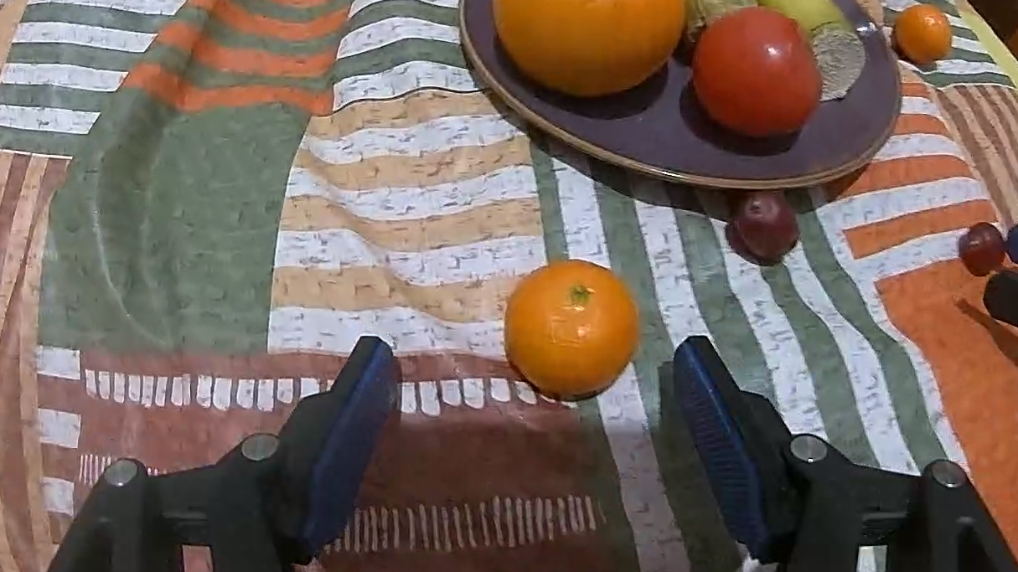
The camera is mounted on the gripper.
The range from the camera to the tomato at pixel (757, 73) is 14.4 cm.
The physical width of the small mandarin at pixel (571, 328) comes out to 3.3 cm.
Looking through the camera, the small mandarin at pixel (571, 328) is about 11.8 cm away.
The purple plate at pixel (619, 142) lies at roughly 15.9 cm from the camera.
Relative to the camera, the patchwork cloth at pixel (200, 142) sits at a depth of 15.9 cm.
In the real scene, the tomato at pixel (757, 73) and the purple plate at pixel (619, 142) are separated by 4.9 cm, point to point.
